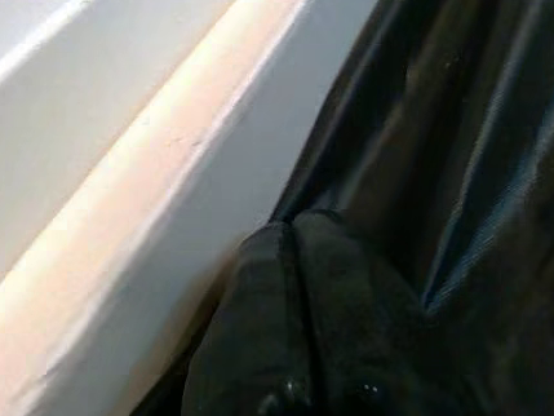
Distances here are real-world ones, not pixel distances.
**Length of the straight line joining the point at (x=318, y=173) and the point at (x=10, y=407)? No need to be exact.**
0.07 m

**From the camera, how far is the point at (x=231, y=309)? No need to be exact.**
0.07 m

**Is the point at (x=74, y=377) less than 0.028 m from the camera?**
no

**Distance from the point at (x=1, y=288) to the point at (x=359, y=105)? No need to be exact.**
0.08 m

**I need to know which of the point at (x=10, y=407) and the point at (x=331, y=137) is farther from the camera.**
the point at (x=331, y=137)

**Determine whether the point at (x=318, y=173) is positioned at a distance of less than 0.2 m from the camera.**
yes

